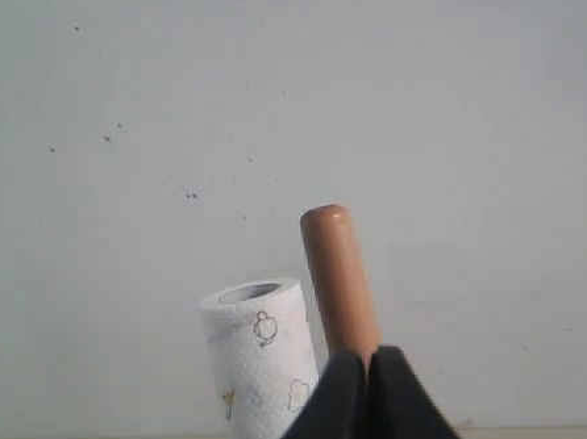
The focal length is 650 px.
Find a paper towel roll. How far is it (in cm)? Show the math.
Position in the image: (254, 321)
Endpoints: (216, 385), (314, 366)
Apparent size = sqrt((314 - 216)**2 + (385 - 366)**2) = 100 px
Actual size ~ 8.0 cm
Distance = focal length * actual size / apparent size = 650 * 8.0 / 100 = 52.0 cm
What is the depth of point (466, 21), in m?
0.66
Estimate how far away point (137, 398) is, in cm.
89.9
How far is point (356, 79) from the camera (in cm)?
70.0
